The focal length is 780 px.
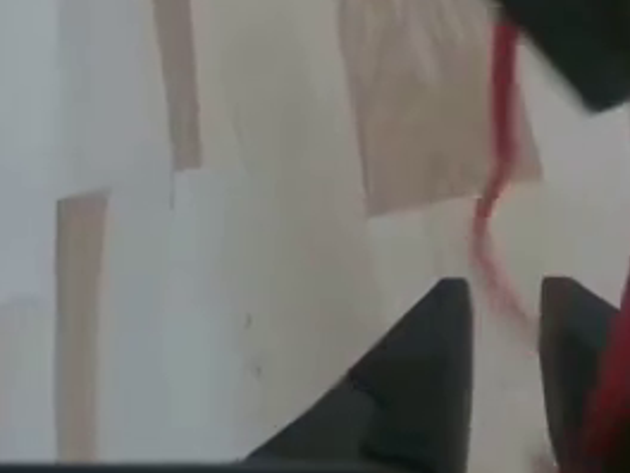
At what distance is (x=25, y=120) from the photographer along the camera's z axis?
0.243 m

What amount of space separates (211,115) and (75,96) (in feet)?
0.146

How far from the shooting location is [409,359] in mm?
79

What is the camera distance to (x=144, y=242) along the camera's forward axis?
8.63 inches

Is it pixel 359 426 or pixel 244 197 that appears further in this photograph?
pixel 244 197

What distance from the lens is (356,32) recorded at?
8.67 inches

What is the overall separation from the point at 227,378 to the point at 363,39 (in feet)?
0.324

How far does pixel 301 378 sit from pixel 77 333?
0.205 feet

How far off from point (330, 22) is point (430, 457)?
0.591 ft

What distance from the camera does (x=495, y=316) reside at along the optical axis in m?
0.186

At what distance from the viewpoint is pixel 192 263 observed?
21.3cm

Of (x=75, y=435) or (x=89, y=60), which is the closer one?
(x=75, y=435)

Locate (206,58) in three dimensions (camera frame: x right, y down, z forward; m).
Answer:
(-0.031, -0.052, 0.232)

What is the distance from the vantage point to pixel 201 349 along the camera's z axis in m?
0.205

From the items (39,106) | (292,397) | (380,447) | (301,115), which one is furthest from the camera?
(39,106)

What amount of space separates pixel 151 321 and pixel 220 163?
45mm

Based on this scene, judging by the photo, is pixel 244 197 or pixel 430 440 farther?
pixel 244 197

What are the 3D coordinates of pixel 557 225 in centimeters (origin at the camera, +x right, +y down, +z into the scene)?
(6.0, -0.3, 18.8)

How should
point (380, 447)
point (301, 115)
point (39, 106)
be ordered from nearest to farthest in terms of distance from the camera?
point (380, 447), point (301, 115), point (39, 106)

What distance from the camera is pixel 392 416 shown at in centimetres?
6.8

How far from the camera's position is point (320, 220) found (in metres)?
0.206

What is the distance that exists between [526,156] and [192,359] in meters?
0.099

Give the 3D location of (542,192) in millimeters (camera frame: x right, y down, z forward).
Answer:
(58, -11, 191)
